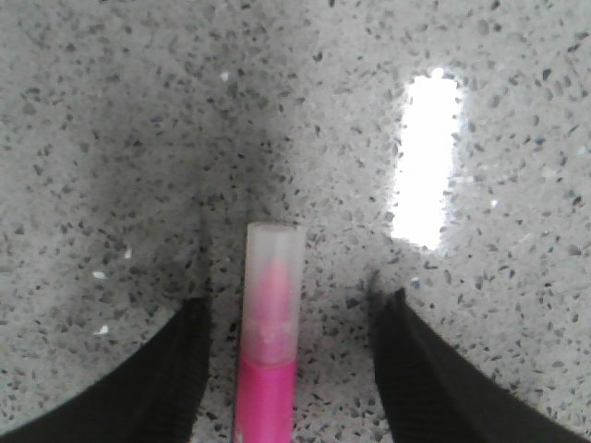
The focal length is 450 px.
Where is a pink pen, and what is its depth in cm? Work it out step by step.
Location: (263, 420)
Edges: (241, 332), (296, 336)
Size in the image = sqrt((296 - 241)**2 + (336 - 332)**2) = 55 px
True size ~ 1.5 cm
Distance = focal length * true size / size in the image = 450 * 1.5 / 55 = 12.3 cm
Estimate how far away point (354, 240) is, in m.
0.126
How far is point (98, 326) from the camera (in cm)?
13.2
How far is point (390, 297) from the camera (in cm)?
12.7
